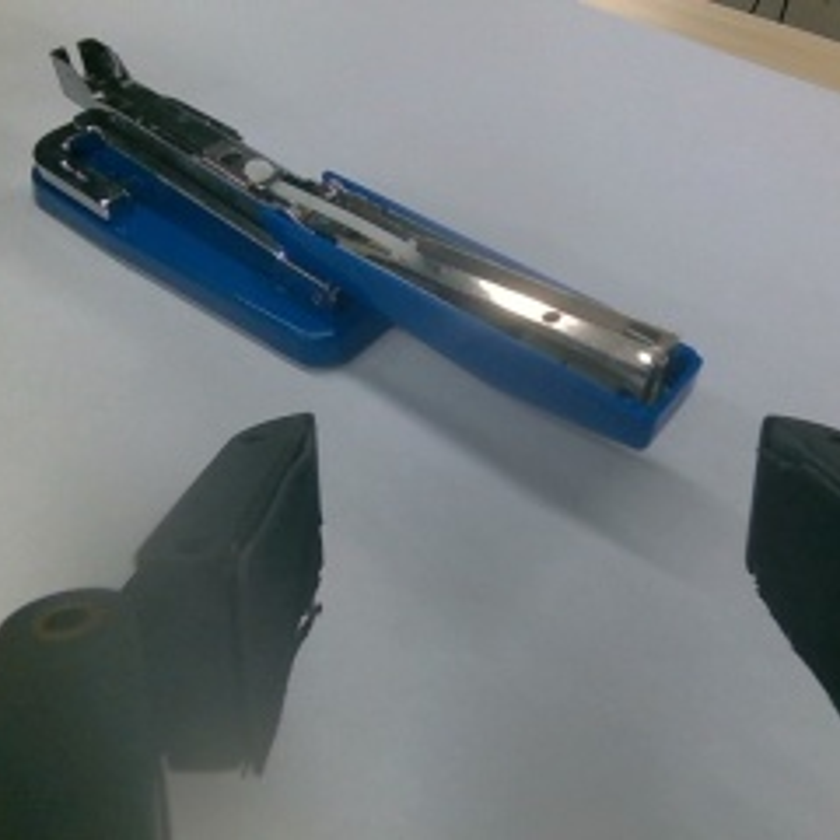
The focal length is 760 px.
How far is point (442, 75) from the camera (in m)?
0.31
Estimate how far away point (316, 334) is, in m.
0.20
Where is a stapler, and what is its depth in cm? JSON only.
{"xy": [358, 264], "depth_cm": 18.5}
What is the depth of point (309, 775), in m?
0.14
